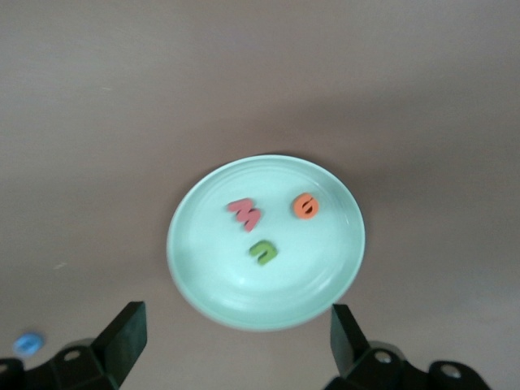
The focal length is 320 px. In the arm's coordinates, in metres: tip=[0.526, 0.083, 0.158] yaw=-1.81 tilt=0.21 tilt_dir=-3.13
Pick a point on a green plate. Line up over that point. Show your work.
Green plate: at (195, 269)
Spot straight below the gripper: (240, 204)
Offset right in the image ≈ -0.050 m
Offset up in the image ≈ -0.072 m
Image right, in the arm's axes = (cos(yaw), sin(yaw)) = (cos(-1.81), sin(-1.81)) = (-0.237, -0.972)
Image up, in the arm's axes = (-sin(yaw), cos(yaw)) = (0.972, -0.237)
Move = offset right × image right + offset up × image up = -0.050 × (-0.237, -0.972) + (-0.072) × (0.972, -0.237) = (-0.058, 0.066) m
New position = tip + move = (0.526, 0.083) + (-0.058, 0.066) = (0.468, 0.149) m
Distance to move = √((-0.058)² + 0.066²) = 0.088 m
Already lined up (within 0.02 m)? 0.088 ≥ 0.02, so no
